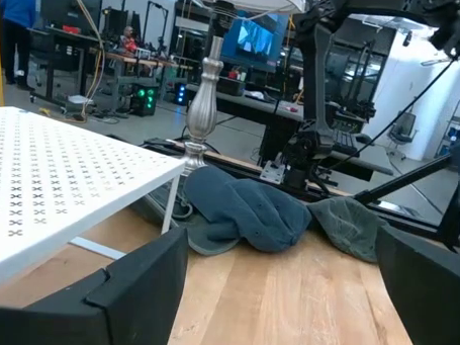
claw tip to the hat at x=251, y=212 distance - 36 centimetres.
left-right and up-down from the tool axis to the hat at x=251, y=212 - Left by 1 centimetre, then down by 15 centimetres.
